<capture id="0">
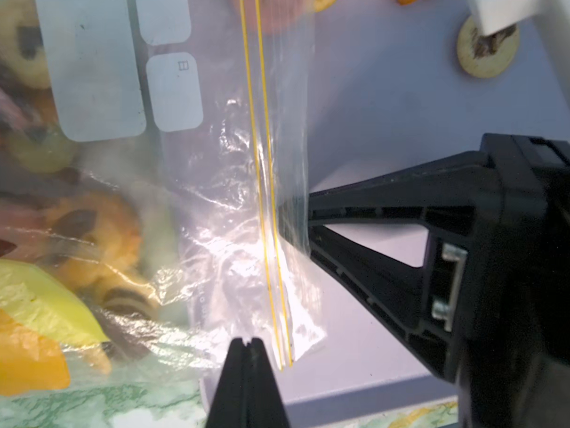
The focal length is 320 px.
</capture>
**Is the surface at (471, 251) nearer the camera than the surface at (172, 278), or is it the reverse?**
The surface at (471, 251) is closer to the camera.

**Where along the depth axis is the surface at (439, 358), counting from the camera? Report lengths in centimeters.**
Around 11.7 centimetres.

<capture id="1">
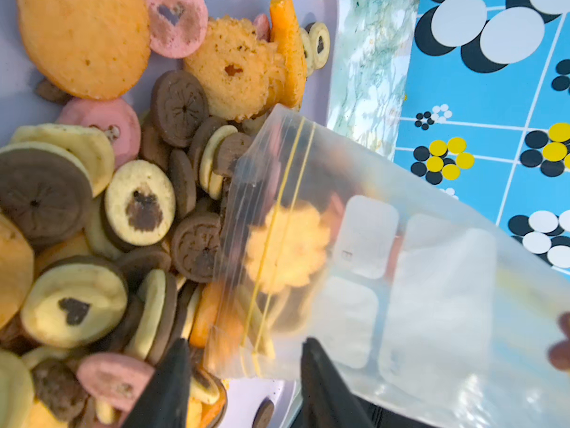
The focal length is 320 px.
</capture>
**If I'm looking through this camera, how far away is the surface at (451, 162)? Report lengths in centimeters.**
The surface at (451, 162) sits about 63.0 centimetres away.

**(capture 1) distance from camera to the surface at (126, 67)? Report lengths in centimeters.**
Roughly 10.2 centimetres.

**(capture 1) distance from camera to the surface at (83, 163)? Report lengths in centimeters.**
Approximately 9.6 centimetres.

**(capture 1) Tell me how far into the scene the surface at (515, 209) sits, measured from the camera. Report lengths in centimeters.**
The surface at (515, 209) sits about 60.7 centimetres away.

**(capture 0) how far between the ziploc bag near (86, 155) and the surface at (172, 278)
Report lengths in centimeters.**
6.1 centimetres or so.

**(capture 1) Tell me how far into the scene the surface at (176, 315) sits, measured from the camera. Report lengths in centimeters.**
I'd estimate 12.3 centimetres.

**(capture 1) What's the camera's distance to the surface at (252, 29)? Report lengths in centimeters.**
Its depth is about 14.1 centimetres.

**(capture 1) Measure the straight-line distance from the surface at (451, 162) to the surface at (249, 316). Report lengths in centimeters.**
Just about 60.2 centimetres.

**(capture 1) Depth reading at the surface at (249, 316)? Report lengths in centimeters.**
Maybe 13.6 centimetres.

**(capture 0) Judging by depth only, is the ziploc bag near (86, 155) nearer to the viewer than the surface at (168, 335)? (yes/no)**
yes

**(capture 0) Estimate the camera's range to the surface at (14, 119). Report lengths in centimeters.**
Roughly 9.6 centimetres from the viewpoint.

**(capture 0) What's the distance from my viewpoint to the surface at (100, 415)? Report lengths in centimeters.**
It's 17.2 centimetres away.

